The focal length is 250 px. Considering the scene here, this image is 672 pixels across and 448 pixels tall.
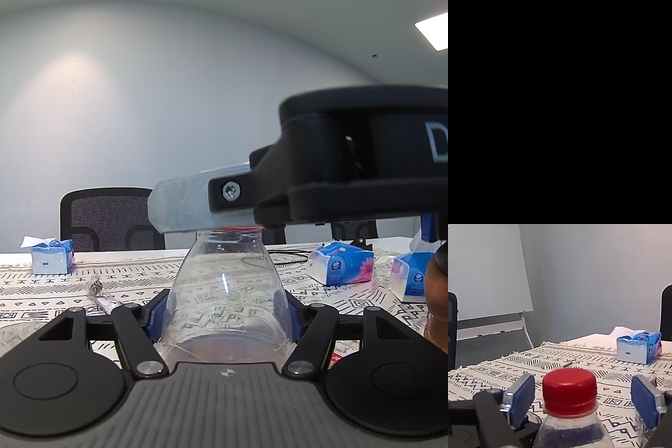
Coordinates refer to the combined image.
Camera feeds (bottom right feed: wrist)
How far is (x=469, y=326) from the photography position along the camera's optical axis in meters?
1.931

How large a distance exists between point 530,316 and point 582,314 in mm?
552

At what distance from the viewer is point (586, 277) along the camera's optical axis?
80.28 inches

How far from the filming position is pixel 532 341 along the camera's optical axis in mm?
2375

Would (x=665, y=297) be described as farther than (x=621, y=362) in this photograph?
Yes

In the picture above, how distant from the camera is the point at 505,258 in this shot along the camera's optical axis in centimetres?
212.1

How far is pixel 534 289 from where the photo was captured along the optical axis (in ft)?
7.921

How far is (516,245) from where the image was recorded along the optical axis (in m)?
2.211

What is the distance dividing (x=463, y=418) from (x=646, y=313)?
1.783 meters

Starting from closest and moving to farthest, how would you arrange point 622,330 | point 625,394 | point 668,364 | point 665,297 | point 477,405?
point 477,405 < point 625,394 < point 668,364 < point 622,330 < point 665,297

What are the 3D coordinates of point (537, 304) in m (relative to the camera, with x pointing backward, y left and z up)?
(-2.432, 0.216, 0.297)

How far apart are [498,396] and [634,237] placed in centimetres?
186.4

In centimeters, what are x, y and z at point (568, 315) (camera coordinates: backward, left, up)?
(-221.3, -7.2, 17.3)

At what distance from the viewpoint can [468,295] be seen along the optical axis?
1.875m

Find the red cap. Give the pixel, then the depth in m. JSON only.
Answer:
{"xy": [570, 390], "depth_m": 0.123}

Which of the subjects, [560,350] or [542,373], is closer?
[542,373]

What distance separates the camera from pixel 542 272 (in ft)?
7.721

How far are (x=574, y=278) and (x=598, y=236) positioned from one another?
1.369ft
